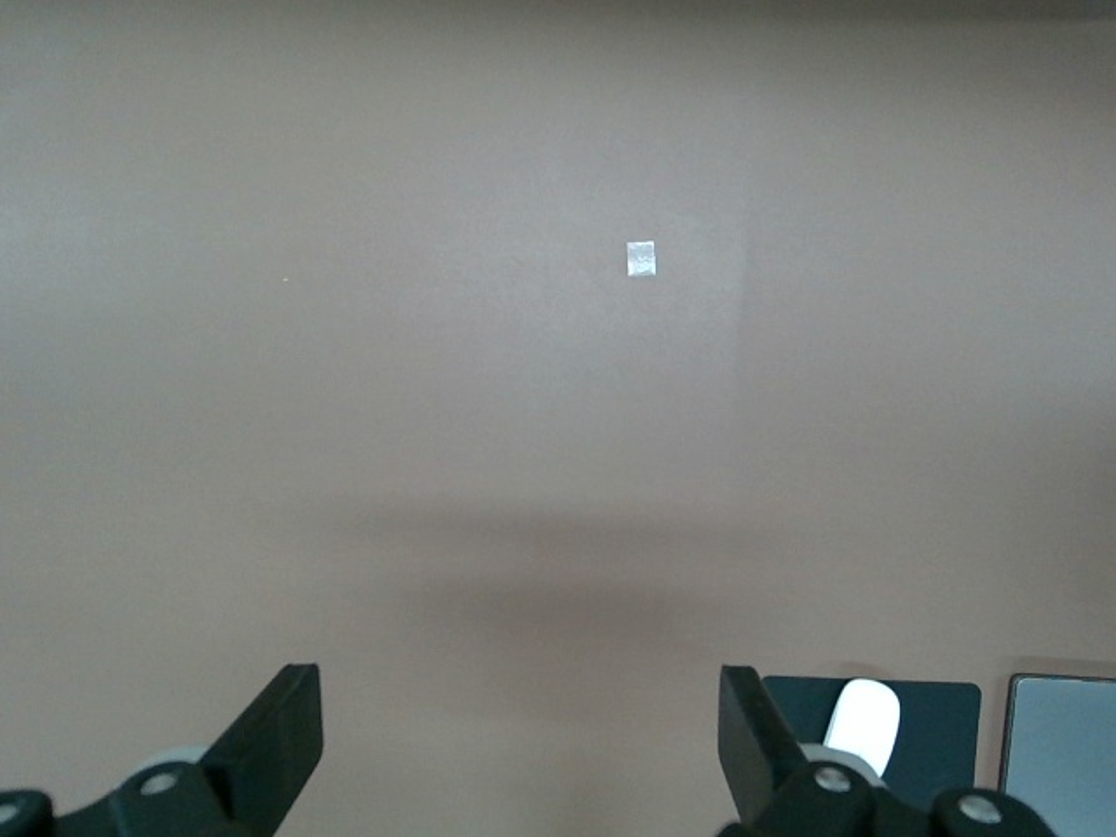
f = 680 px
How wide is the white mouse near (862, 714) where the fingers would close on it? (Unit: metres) 0.059 m
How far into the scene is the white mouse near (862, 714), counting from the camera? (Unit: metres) 0.618 m
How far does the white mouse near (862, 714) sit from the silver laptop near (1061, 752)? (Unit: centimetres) 19.2 cm
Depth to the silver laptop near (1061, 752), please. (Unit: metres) 0.624 m
